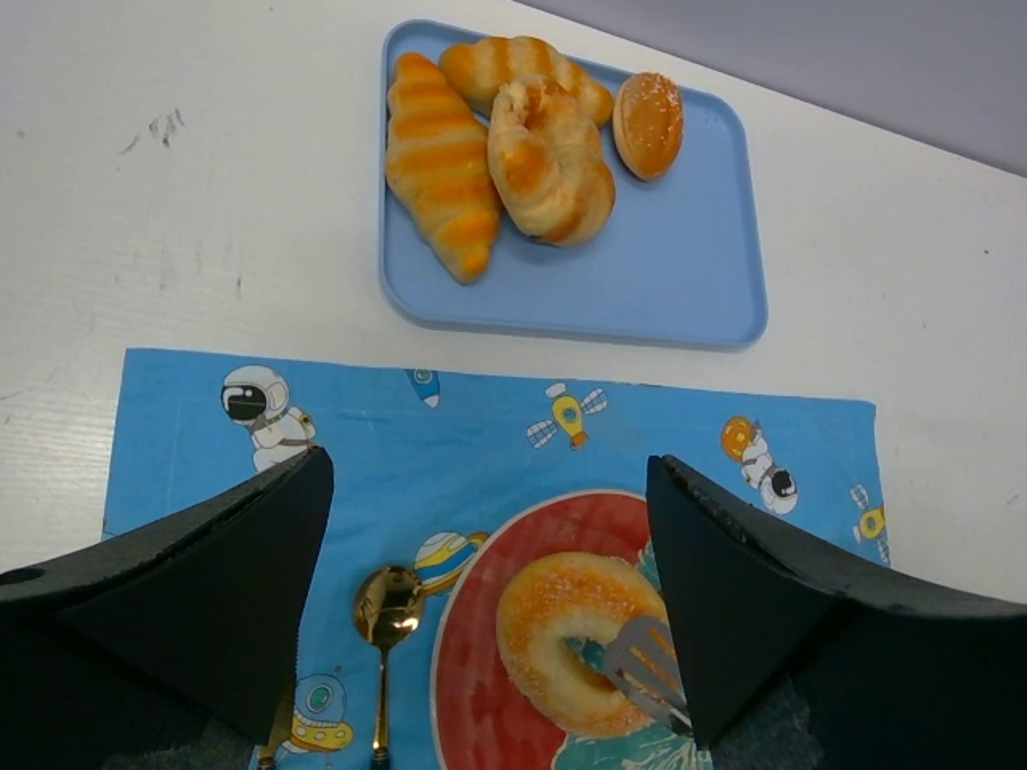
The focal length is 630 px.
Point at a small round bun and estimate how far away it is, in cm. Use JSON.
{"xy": [647, 108], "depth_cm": 45.8}
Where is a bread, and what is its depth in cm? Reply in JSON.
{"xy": [437, 159], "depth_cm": 38.2}
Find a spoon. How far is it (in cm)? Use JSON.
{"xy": [390, 597], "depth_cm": 34.5}
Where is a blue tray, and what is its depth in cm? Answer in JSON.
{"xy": [671, 271], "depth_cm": 48.4}
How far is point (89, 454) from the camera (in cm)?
32.3
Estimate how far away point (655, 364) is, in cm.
46.3
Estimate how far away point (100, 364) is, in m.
0.334
